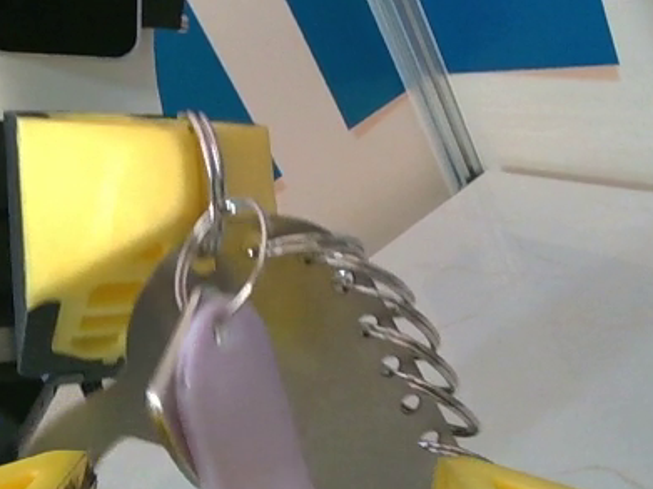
The camera is separated from pixel (x=369, y=454) by 0.103 m.
The camera is separated from pixel (x=490, y=32) by 0.758 m.
The camera is separated from pixel (x=157, y=171) by 0.103 m.
The camera is separated from pixel (x=640, y=75) by 0.638 m.
The camera is separated from pixel (x=627, y=351) by 0.521 m.
The camera is separated from pixel (x=328, y=394) by 0.102 m.
The range from the camera to pixel (x=231, y=443) is 0.092 m.
